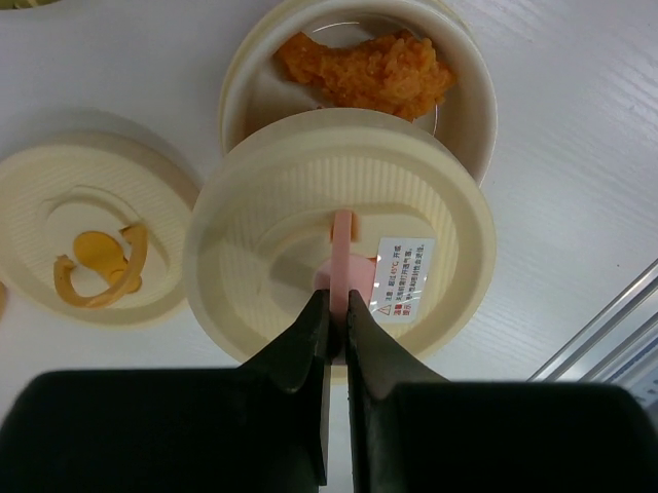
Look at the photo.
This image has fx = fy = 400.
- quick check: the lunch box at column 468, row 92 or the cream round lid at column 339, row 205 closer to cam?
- The cream round lid
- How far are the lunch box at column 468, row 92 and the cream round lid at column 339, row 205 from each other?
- 76 mm
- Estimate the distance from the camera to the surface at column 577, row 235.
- 260 mm
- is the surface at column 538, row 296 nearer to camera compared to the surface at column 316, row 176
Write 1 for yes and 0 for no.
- 0
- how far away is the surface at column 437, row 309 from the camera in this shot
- 163 mm
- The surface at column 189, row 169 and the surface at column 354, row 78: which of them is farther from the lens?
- The surface at column 189, row 169
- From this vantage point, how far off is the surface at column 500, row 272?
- 270 mm
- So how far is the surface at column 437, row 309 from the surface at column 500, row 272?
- 128 mm
